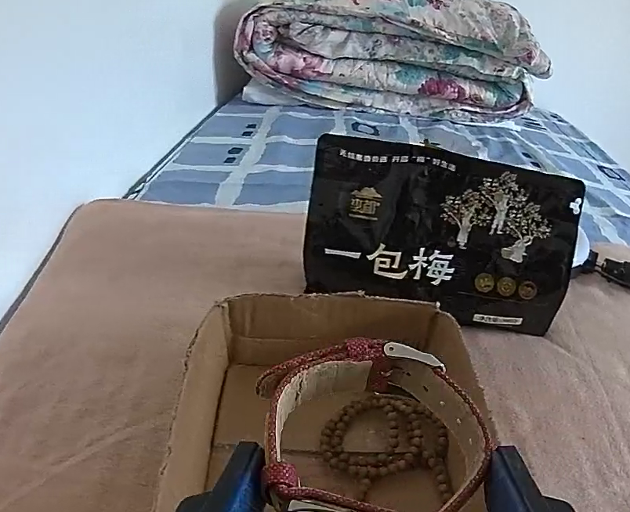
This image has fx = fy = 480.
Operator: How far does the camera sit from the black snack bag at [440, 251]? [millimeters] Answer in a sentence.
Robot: The depth of the black snack bag at [440, 251] is 406 mm.
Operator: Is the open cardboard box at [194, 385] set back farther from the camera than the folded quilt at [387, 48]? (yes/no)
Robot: no
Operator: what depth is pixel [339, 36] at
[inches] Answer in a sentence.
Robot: Pixel [339, 36] is at a depth of 41 in.
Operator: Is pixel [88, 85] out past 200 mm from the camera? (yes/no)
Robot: yes
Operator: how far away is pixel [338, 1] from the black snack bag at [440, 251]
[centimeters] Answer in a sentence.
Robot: Measured in 3D, the distance from the black snack bag at [440, 251] to pixel [338, 1] is 81 cm.
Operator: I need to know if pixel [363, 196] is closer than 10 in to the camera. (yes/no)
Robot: no
